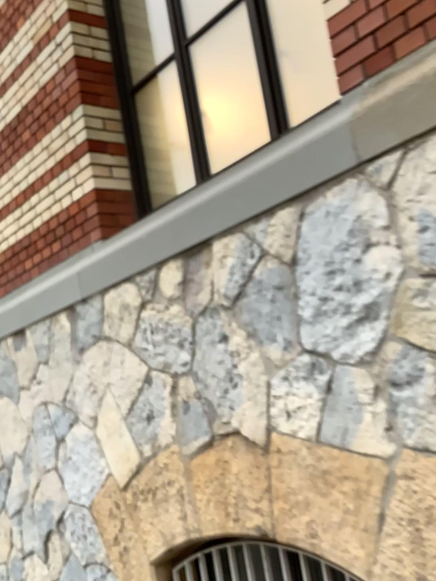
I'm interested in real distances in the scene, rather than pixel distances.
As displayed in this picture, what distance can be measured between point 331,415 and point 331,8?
143 cm

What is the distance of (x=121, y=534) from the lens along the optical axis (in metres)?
3.44

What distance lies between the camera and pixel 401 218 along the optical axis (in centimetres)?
217

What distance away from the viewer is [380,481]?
2245 mm

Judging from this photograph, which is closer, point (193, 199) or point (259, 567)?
point (259, 567)

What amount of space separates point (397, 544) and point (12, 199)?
3.42 m

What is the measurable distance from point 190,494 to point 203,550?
0.87ft

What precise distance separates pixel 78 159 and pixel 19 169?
0.70 meters

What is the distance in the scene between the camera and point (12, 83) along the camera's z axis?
466cm

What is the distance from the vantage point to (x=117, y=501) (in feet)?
11.4

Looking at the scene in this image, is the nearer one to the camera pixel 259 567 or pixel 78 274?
pixel 259 567

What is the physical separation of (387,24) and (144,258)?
152 cm

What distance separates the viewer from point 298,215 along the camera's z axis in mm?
2520

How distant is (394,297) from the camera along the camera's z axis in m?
2.20

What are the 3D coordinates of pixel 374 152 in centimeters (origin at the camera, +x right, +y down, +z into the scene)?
(50, -44, 225)

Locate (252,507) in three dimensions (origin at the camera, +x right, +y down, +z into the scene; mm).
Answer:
(135, 843, 2730)

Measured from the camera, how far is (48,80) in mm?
4283

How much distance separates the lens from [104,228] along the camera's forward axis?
3.88 meters

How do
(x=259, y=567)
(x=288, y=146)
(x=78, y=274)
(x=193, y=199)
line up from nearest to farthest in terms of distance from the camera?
(x=288, y=146) < (x=259, y=567) < (x=193, y=199) < (x=78, y=274)

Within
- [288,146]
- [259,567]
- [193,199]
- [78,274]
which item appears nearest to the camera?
[288,146]

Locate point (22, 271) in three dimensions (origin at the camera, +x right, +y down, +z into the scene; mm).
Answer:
(-1270, -124, 4632)

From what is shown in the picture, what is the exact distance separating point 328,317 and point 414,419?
1.49ft
